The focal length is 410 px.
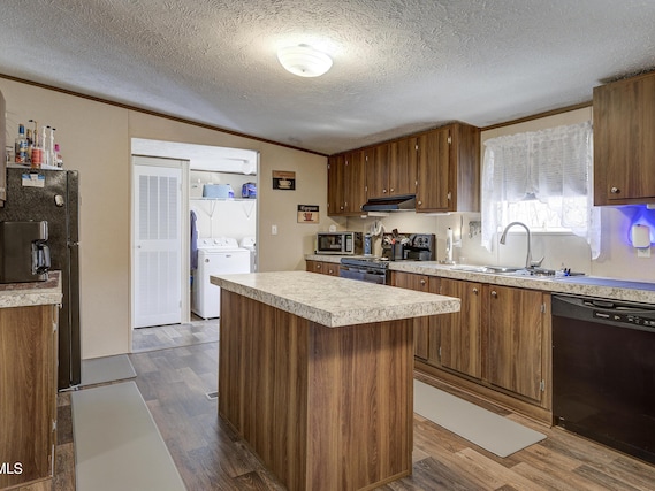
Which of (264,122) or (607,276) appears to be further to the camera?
(264,122)

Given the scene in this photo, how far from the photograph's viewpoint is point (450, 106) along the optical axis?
342 centimetres

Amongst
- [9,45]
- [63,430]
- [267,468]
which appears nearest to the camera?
[267,468]

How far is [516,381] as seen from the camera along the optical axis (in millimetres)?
2871

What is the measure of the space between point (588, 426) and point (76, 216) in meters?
3.87

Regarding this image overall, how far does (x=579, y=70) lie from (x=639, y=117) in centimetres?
46

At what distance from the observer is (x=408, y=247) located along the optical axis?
4.52 metres

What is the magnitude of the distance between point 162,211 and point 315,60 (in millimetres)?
3502

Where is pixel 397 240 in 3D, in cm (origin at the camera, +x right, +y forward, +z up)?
(79, 464, 5)

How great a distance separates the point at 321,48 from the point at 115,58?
5.36 feet

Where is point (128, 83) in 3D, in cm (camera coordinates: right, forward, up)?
(-172, 357, 140)

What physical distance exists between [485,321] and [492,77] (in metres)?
1.74

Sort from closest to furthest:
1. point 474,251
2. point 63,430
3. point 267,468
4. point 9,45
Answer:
1. point 267,468
2. point 63,430
3. point 9,45
4. point 474,251

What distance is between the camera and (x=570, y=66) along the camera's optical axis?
254 cm

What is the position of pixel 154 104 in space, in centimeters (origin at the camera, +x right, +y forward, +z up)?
(-171, 408, 140)

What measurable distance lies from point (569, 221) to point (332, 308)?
97.3 inches

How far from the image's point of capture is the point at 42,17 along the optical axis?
260cm

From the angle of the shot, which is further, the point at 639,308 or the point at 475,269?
the point at 475,269

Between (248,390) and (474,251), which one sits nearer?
(248,390)

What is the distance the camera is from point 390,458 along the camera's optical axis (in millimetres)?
2011

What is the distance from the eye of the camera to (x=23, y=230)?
2.32m

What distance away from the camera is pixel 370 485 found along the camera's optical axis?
1939 millimetres

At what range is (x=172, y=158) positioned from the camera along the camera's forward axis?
5425mm
